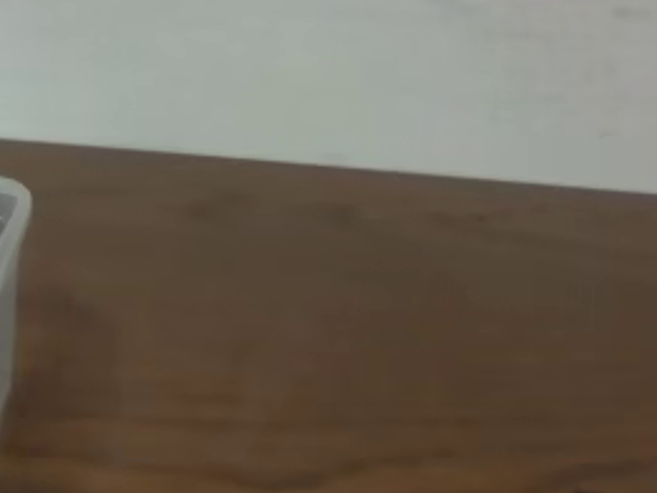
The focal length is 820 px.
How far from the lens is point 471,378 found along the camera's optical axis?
0.424 meters

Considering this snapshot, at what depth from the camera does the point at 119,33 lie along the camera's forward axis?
559mm

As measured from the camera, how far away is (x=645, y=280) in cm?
54.8

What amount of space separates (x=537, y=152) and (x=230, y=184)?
9.11 inches

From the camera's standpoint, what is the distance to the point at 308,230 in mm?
534

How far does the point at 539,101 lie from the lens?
62.8 cm

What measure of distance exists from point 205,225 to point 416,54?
0.200 meters

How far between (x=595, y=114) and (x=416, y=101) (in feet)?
0.418

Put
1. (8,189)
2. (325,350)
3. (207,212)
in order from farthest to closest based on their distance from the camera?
1. (207,212)
2. (325,350)
3. (8,189)

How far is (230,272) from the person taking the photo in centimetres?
47.1

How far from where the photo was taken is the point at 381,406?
390mm

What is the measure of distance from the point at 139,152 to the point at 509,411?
0.329m

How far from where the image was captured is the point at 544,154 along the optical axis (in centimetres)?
64.9

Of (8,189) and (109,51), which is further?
(109,51)

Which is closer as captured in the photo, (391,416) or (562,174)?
(391,416)

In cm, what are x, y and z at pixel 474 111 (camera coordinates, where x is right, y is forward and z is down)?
(10.0, 62.6, -9.7)

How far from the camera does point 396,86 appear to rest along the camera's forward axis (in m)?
0.608

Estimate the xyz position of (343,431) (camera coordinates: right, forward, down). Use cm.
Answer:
(0.5, 37.0, 8.2)

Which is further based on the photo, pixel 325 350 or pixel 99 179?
pixel 99 179

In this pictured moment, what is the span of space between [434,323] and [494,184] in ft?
0.685

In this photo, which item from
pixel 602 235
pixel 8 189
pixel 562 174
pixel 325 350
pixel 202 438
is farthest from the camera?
pixel 562 174

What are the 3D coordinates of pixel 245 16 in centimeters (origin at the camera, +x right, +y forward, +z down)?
(-5.9, 56.7, -15.9)

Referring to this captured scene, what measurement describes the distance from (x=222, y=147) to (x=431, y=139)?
0.502ft
